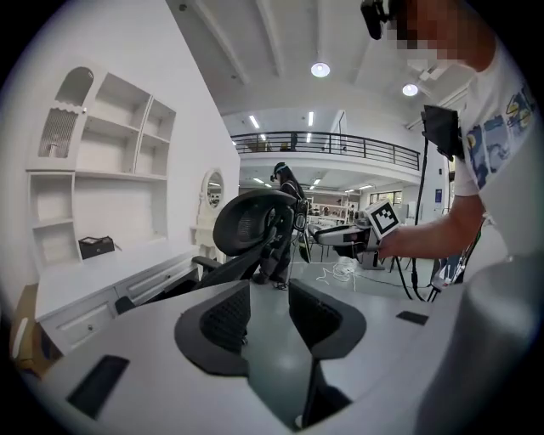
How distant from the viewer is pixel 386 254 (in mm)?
223

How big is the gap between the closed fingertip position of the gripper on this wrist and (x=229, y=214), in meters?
0.180

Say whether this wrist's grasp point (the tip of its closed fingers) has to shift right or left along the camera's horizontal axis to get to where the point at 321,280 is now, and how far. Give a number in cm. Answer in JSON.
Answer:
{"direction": "right", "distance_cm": 75.5}

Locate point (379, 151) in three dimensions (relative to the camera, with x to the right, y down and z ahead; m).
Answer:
(3.987, -2.393, 3.570)

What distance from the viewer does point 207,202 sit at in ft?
5.493

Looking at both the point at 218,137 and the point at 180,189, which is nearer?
the point at 180,189

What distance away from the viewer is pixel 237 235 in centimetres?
28.2

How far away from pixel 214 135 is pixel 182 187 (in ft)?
3.322

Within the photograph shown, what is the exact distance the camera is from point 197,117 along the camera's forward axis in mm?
1241

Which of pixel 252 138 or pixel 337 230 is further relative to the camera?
pixel 252 138

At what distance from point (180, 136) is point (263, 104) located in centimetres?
519.5

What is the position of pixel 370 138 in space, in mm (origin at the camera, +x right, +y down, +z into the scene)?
(3633, -2854, 3567)

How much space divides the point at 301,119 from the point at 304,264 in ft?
22.338

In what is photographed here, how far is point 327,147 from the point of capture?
4.216 meters

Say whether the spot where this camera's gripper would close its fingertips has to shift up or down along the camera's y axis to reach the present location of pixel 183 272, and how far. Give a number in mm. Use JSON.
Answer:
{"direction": "down", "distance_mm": 312}

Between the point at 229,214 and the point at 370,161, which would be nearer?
the point at 229,214

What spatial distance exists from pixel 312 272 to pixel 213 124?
2817mm

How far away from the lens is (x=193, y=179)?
1403 mm

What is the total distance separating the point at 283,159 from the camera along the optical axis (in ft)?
13.615

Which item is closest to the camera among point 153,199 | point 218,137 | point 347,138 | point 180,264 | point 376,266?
point 376,266

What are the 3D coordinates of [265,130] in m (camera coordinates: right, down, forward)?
(-0.304, -5.049, 6.658)

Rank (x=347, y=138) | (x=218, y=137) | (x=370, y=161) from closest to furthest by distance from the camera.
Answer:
(x=218, y=137) → (x=370, y=161) → (x=347, y=138)

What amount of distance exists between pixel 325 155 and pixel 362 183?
305.5cm

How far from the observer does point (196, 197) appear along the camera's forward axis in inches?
59.70

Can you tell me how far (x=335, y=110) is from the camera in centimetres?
447.3

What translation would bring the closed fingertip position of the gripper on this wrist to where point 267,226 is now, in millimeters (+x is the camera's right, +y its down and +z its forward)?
(-18, -26, 248)

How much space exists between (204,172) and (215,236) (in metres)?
1.692
